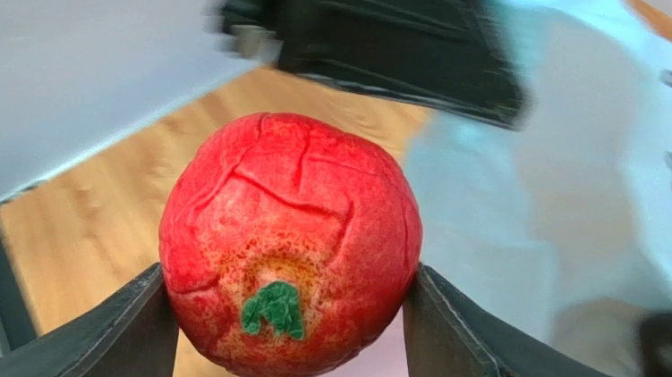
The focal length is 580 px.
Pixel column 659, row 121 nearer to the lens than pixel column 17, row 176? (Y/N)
Y

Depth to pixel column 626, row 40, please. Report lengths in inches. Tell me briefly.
7.1 inches or so.

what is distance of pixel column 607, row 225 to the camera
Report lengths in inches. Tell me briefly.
8.4 inches, roughly.

